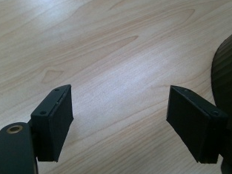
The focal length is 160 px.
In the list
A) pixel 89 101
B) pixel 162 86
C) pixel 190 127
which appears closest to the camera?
pixel 190 127

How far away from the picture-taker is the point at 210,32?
20.8 centimetres

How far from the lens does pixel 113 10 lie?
0.624ft

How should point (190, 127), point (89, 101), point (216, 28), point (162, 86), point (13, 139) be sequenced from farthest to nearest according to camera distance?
1. point (216, 28)
2. point (162, 86)
3. point (89, 101)
4. point (190, 127)
5. point (13, 139)

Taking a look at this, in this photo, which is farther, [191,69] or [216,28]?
[216,28]

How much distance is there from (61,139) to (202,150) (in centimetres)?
6.6

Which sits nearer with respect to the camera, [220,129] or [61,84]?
[220,129]

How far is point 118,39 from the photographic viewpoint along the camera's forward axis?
0.575 feet

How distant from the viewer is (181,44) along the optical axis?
19.1 cm

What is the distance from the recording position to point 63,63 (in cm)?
15.2

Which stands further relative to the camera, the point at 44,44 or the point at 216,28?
the point at 216,28

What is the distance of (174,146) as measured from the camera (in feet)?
0.47

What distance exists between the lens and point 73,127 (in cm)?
13.3

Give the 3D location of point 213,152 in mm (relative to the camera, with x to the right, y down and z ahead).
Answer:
(42, 28, 72)

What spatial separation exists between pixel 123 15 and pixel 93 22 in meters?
0.04

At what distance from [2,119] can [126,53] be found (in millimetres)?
128

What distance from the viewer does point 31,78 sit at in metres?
0.14

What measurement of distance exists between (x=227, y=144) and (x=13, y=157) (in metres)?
0.08

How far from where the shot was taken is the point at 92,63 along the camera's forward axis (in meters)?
0.16

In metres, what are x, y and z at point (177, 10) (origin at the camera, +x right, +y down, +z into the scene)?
(0.079, -0.100, 0.212)

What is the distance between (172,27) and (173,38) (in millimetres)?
17

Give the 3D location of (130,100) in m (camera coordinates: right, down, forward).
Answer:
(0.013, 0.012, 0.152)

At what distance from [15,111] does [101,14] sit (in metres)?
0.14
